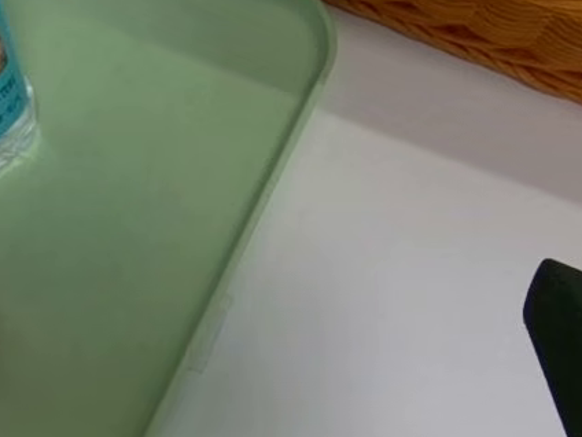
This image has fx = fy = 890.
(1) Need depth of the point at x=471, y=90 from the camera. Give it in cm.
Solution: Approx. 37.1 cm
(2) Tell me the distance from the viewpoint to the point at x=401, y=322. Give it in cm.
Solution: Approx. 32.7 cm
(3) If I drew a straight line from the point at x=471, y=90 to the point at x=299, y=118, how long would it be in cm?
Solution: Approx. 6.9 cm
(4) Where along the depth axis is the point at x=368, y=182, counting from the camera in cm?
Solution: Approx. 35.0 cm
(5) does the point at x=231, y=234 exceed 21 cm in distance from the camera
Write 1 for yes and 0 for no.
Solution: 1
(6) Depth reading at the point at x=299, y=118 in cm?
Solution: Approx. 34.9 cm
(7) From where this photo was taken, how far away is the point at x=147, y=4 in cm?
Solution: Approx. 37.1 cm
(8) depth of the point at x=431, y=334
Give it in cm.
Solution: Approx. 32.6 cm
